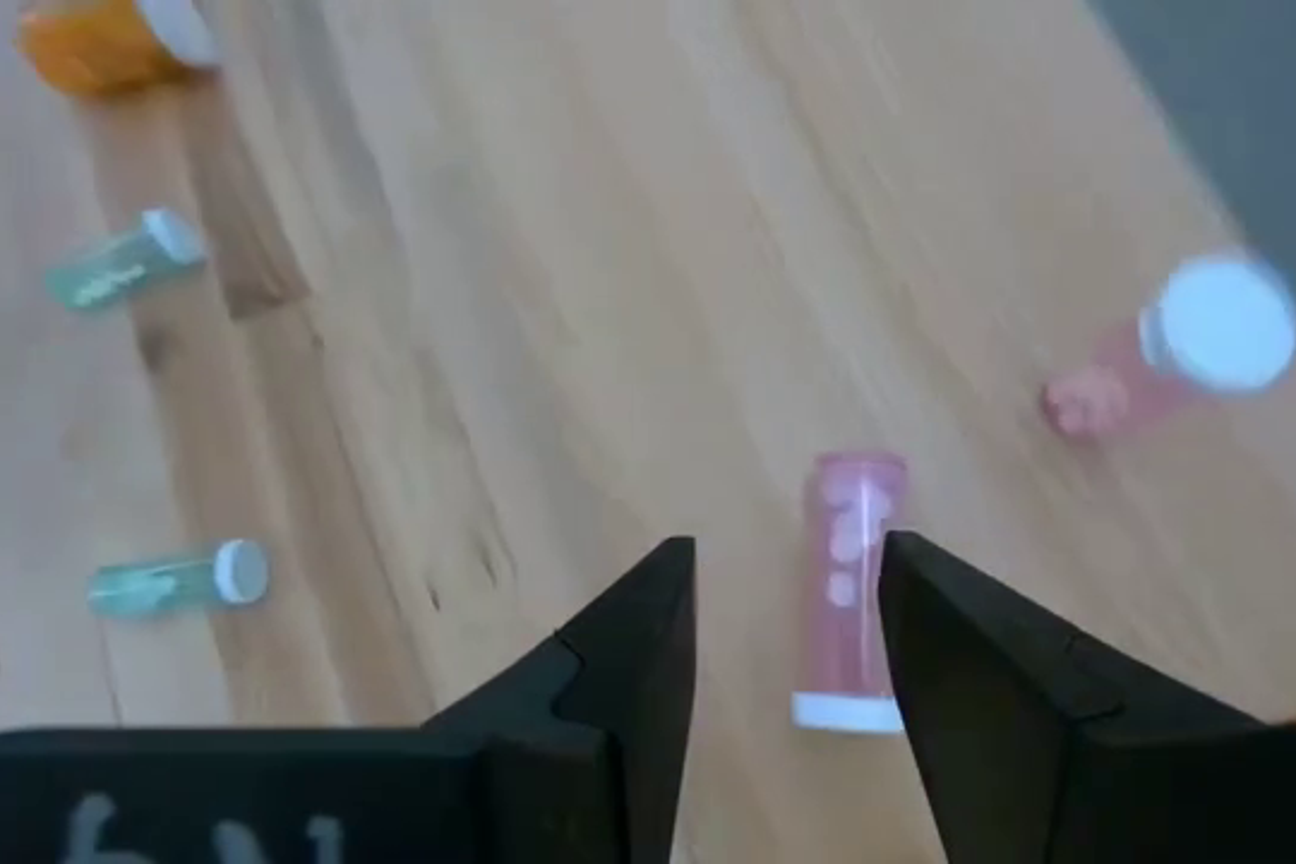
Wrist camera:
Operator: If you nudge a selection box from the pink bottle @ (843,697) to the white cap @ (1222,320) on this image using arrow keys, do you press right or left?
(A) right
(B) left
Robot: (A)
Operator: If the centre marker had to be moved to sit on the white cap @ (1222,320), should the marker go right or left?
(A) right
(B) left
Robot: (A)
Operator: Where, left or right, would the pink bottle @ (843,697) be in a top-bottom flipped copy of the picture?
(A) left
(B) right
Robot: (B)
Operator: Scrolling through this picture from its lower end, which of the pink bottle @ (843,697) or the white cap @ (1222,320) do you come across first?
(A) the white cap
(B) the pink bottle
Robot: (B)
